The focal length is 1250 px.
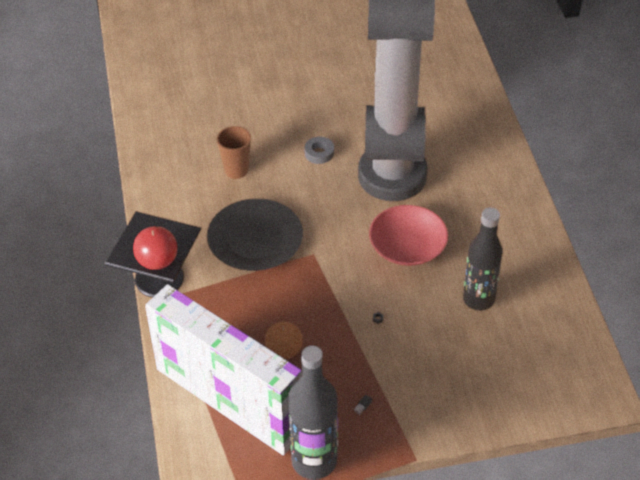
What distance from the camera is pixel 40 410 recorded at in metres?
3.25

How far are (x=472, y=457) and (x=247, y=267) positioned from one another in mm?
556

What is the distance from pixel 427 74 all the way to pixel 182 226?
72.1 centimetres

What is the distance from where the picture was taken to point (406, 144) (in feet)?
7.77

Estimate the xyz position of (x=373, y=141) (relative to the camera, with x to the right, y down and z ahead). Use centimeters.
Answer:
(10.1, -18.7, 236.7)

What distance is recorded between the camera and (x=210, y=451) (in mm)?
2096

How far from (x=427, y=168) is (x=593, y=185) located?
4.652ft

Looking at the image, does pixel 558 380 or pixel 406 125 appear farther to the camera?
pixel 406 125

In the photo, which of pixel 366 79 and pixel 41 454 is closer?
pixel 366 79

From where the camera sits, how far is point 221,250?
236.9 centimetres

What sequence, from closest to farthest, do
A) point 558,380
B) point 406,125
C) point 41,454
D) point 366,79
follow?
point 558,380 → point 406,125 → point 366,79 → point 41,454

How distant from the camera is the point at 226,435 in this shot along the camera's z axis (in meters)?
2.12

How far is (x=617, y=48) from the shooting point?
416.7 centimetres

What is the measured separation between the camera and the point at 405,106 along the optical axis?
2313 millimetres

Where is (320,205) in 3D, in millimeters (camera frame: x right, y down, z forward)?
(1, -68, 2459)

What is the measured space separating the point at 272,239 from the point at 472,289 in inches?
15.93

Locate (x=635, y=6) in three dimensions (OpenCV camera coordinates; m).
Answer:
(1.088, -0.806, 4.310)

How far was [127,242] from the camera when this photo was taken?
226.8 centimetres

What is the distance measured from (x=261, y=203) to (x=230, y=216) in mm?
67

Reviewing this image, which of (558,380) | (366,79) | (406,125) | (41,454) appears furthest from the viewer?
(41,454)

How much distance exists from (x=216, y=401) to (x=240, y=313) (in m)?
0.21

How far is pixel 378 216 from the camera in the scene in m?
2.39
